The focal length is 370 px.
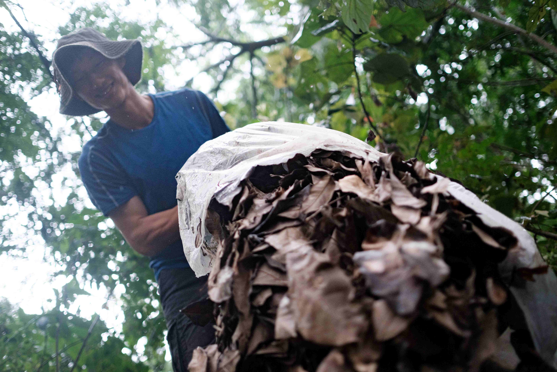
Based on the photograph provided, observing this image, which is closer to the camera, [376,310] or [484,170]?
[376,310]

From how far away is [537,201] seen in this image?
1.26 metres

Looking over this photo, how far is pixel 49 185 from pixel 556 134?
89.6 inches

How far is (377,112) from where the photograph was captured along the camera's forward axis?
7.30 ft

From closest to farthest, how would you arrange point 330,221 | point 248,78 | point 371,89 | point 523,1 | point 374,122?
point 330,221 → point 523,1 → point 374,122 → point 371,89 → point 248,78

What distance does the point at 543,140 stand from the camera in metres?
1.57

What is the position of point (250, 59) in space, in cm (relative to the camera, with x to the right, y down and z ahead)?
(-25, -109, 319)

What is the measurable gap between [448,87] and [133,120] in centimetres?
163

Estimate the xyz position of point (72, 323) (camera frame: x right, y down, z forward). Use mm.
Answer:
(-974, 649, 1745)

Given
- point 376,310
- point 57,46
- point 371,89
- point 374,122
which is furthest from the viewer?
point 371,89

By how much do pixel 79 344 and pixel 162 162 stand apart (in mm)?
1038

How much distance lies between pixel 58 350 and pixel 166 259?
34.2 inches

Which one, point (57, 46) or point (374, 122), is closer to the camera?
point (57, 46)

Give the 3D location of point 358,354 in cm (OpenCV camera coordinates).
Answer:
(9, 19, 42)

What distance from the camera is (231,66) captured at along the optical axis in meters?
3.59

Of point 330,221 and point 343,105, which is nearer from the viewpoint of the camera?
point 330,221

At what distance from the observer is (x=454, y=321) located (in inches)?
16.6

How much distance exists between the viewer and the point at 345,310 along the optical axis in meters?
0.44

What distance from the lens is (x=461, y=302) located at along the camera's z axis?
0.43 meters

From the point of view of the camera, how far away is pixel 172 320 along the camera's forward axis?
1229 mm

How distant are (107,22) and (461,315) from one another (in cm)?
221

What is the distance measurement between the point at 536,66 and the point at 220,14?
266 centimetres

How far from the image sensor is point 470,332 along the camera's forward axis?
42 cm
